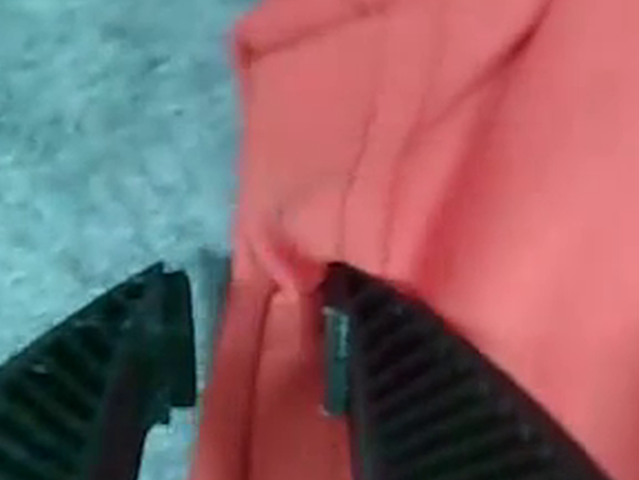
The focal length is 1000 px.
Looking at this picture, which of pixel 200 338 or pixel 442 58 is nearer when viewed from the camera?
pixel 442 58

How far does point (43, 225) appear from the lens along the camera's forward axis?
12.1cm

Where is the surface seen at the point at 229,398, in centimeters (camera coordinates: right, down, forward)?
(-1.2, 2.0, 13.1)

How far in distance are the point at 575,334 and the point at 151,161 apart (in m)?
0.052

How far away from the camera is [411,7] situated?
0.334 feet

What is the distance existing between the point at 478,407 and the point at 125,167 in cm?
4.8

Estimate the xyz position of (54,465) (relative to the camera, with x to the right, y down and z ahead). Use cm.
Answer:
(-2.5, 2.1, 9.7)

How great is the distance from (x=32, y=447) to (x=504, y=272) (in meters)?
0.054

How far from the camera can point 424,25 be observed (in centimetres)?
10.3

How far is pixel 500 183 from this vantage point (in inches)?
4.34

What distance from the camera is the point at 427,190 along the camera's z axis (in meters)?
0.114

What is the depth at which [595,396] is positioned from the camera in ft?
0.401

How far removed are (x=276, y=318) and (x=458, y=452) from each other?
0.034m

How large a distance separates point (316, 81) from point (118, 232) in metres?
0.032

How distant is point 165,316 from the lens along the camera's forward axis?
0.392 feet

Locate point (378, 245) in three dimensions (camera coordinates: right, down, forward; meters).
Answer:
(0.007, 0.001, 0.117)

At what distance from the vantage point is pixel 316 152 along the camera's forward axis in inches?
4.39

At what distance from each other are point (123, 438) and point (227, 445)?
3.0cm

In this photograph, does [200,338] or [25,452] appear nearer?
[25,452]

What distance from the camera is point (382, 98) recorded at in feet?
0.352

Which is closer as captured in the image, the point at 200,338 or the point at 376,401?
the point at 376,401
